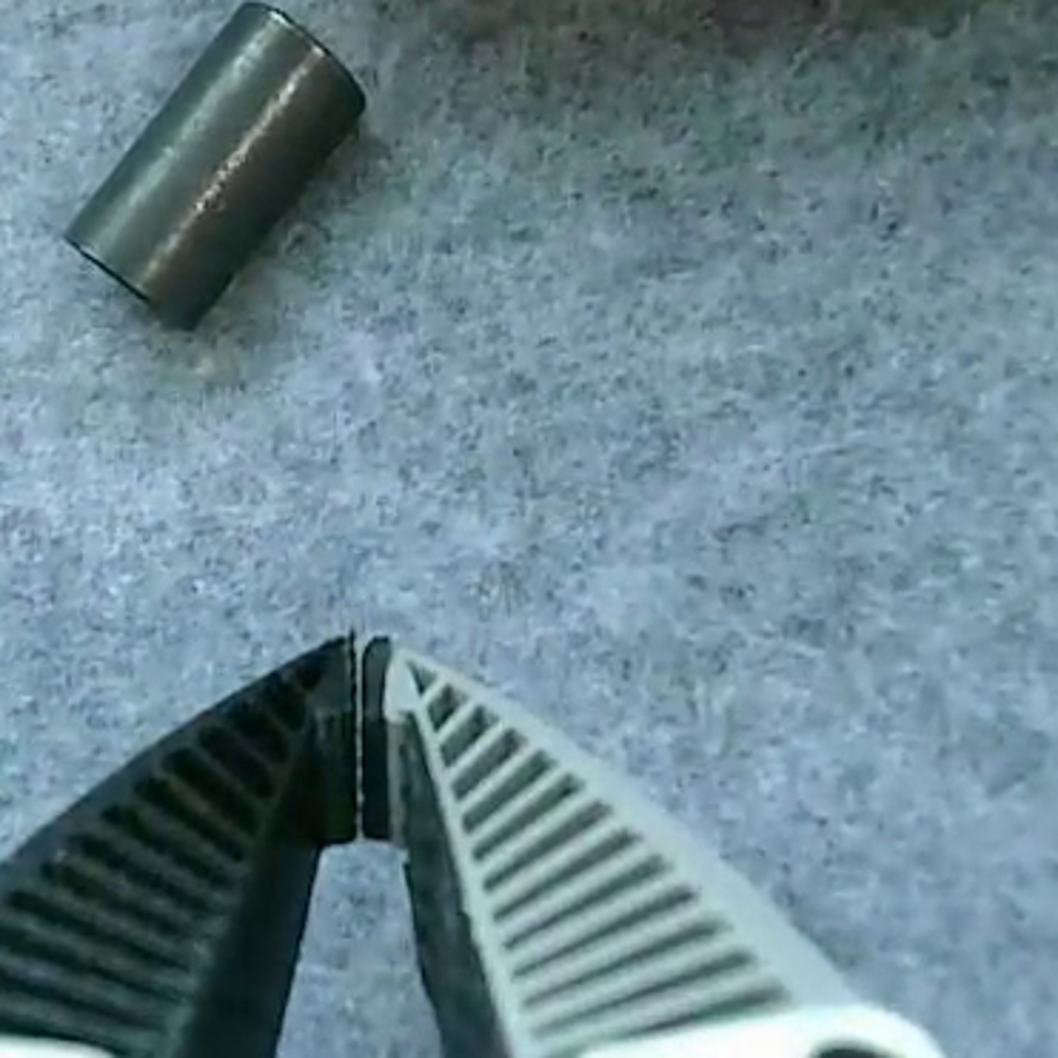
The real-world width of the loose dark sleeve is close to 17 millimeters.
In the real world, the longest dimension of the loose dark sleeve is about 33 millimeters.
